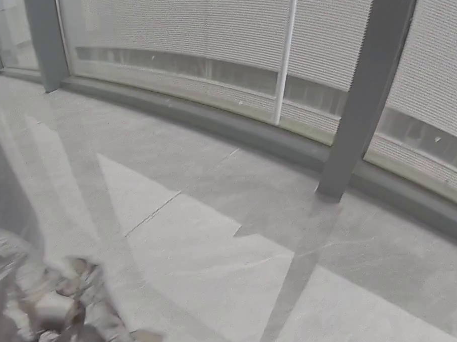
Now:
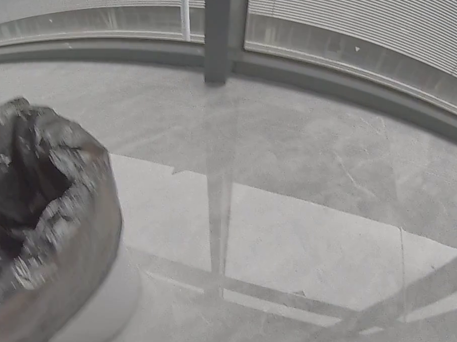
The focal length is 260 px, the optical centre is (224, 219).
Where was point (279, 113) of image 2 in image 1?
[401, 259]
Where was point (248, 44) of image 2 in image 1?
[369, 154]
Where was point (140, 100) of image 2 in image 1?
[241, 200]
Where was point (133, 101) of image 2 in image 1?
[232, 199]
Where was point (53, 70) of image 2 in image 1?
[147, 126]
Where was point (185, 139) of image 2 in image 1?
[290, 278]
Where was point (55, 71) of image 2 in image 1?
[149, 127]
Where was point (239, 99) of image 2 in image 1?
[357, 228]
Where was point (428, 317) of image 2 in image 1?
out of view
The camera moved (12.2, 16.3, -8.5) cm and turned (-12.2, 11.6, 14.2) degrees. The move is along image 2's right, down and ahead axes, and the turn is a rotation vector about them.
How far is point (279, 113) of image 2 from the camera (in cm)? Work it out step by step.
Same point in image 1: (401, 259)
Lens distortion: too large to triangulate
Depth ~ 62.9 cm
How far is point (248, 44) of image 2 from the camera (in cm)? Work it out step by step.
Same point in image 1: (369, 154)
Lens distortion: too large to triangulate
Depth ~ 72.3 cm
